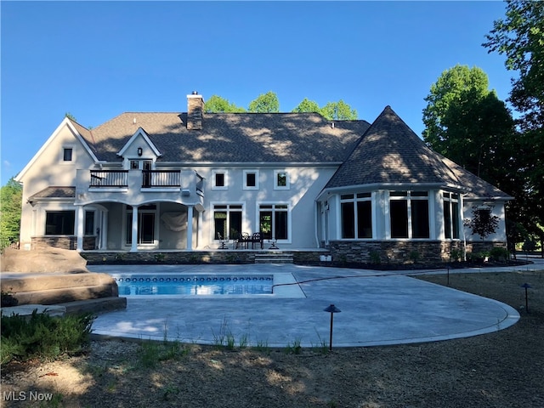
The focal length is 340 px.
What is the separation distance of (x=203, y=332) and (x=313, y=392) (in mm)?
2401

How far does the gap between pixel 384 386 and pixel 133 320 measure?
433cm

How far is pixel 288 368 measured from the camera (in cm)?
377

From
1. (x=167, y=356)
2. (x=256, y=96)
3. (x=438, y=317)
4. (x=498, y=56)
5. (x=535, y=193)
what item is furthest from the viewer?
(x=256, y=96)

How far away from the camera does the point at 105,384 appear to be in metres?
3.26

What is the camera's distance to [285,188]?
21.9 m

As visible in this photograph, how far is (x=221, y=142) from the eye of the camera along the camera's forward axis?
23.3 m

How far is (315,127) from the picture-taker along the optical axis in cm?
2509

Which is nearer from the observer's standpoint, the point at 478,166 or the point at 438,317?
the point at 438,317

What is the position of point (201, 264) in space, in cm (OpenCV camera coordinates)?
(-352, 301, 1705)

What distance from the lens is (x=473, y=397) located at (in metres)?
3.14

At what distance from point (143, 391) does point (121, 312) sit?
397 centimetres

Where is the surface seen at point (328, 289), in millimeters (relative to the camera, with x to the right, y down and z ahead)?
(1569, 2371, 9539)

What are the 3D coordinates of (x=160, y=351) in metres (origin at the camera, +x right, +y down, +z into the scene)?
(-1.35, 1.79, 4.16)

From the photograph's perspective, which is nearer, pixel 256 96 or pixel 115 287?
pixel 115 287

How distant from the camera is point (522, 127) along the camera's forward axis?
28062 millimetres

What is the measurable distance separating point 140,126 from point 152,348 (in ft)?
76.9

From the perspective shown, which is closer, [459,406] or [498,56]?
[459,406]

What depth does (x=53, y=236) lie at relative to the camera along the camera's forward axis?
66.1ft

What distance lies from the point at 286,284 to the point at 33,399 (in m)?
7.66

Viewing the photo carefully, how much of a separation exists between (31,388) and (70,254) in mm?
5087

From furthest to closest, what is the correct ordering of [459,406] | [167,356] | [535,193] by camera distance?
[535,193] → [167,356] → [459,406]

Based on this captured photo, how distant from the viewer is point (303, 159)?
22.0 metres
